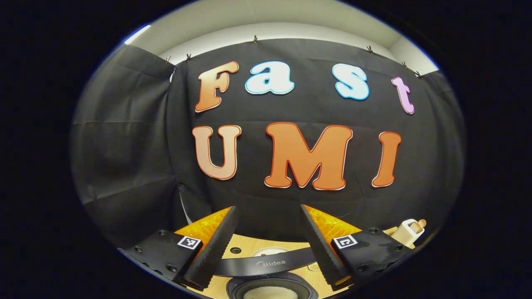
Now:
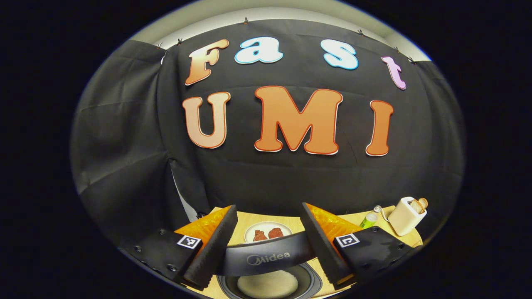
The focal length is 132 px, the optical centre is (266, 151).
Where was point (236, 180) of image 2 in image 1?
[244, 210]
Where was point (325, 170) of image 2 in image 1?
[331, 203]
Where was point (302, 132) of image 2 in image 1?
[311, 170]
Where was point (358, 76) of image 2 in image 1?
[368, 107]
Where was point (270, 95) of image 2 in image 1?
[281, 132]
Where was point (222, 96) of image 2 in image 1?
[233, 129]
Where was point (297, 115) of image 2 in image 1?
[307, 153]
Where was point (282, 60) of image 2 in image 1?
[293, 91]
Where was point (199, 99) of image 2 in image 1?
[210, 130]
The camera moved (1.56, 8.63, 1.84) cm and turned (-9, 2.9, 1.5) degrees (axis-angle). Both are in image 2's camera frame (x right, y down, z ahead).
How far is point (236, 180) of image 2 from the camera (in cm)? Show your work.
Same point in image 1: (244, 210)
Lens distortion: too large to triangulate
Depth: about 66.4 cm
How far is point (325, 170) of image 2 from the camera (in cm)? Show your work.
Same point in image 1: (331, 203)
Lens distortion: too large to triangulate
Depth: about 55.4 cm
